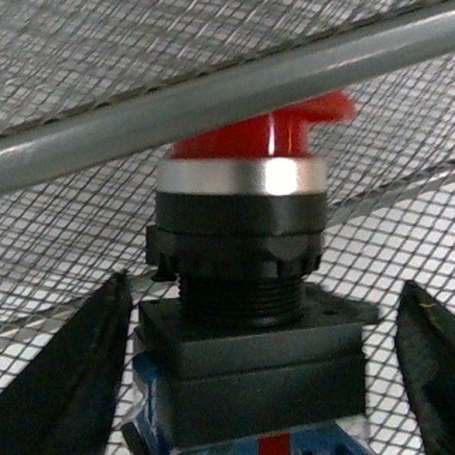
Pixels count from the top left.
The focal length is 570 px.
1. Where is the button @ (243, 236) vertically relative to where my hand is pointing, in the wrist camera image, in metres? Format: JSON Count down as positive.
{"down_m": -0.014}
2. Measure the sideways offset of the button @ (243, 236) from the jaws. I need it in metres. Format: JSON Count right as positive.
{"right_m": -0.003}
